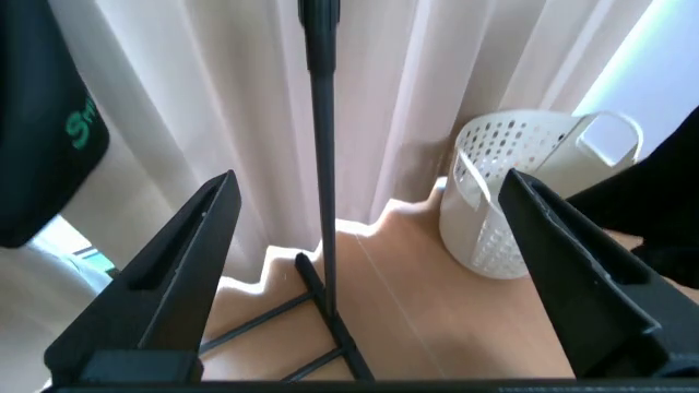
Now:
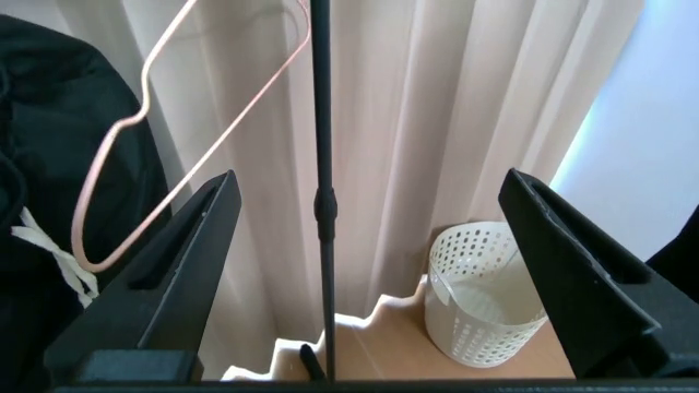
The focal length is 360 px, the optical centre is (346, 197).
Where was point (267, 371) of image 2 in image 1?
[257, 281]
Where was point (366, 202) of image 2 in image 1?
[376, 64]
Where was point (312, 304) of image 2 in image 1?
[307, 209]
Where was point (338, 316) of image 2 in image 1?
[338, 222]
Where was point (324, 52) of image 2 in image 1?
out of view
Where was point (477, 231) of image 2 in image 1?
[511, 123]
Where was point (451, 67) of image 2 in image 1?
out of view
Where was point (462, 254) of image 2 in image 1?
[488, 153]
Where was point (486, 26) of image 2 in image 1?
out of view
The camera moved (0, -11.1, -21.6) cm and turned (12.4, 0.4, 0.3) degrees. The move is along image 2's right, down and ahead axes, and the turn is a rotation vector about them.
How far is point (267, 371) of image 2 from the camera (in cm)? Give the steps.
Same point in image 1: (257, 281)
Lens distortion: small
With the camera's turn undone = (257, 281) rotated by (-12.4, -0.4, -0.3) degrees = (248, 370)
Shift in x = 248 - 267 = -19 px
Pixels from centre = 248 - 346 = -98 px
Depth = (focal length · move right - pixels from centre · move ahead) / shift = (360 · 0 - (-98) · (-21.6)) / (-19) = (0 - 2116.8) / (-19) = -2116.8 / (-19) = 111.4 cm
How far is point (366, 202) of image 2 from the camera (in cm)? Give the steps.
Same point in image 1: (376, 64)
Lens distortion: small
With the camera's turn undone = (376, 64) rotated by (-12.4, -0.4, -0.3) degrees = (371, 147)
Shift in y = 147 - 202 = -55 px
Pixels from centre = 147 - 197 = -50 px
Depth = (focal length · move down - pixels from centre · move ahead) / shift = (360 · (-11.1) - (-50) · (-21.6)) / (-55) = (-3996 - 1080) / (-55) = -5076 / (-55) = 92.3 cm
